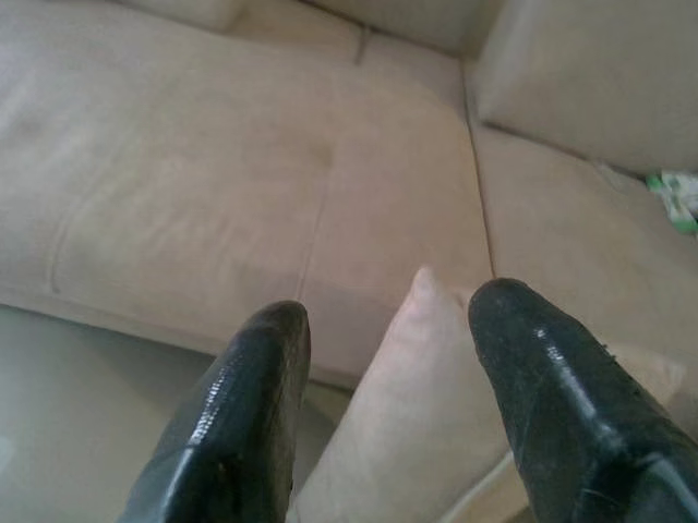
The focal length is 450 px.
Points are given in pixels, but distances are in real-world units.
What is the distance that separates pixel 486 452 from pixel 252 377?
42.1 centimetres

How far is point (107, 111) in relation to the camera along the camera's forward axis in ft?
2.158

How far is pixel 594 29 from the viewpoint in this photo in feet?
2.912

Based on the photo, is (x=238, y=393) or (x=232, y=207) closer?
(x=238, y=393)

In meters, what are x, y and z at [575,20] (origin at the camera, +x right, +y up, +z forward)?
(0.443, 0.483, 0.881)

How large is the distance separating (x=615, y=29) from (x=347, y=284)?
78.9cm

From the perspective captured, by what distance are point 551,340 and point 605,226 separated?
928 mm

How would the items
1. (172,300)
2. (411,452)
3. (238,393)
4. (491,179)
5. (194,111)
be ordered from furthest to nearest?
(491,179), (194,111), (172,300), (411,452), (238,393)

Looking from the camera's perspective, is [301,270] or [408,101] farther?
[408,101]

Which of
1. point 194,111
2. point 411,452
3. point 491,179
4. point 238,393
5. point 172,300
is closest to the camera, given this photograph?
point 238,393

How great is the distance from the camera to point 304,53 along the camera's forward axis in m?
0.976

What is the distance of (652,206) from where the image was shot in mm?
955

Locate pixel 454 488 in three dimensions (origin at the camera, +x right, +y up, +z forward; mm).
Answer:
(103, -233, 453)

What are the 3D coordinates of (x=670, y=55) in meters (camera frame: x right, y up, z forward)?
(0.648, 0.424, 0.905)

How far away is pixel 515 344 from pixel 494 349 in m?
0.011

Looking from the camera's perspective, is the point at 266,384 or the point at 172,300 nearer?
the point at 266,384

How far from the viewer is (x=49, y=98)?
643mm

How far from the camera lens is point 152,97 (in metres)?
0.713

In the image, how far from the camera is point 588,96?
0.945m

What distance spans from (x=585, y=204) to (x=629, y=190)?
0.171 metres

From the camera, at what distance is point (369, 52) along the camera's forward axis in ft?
3.577

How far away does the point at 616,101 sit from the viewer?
3.107 feet

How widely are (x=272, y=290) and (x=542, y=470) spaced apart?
507 mm
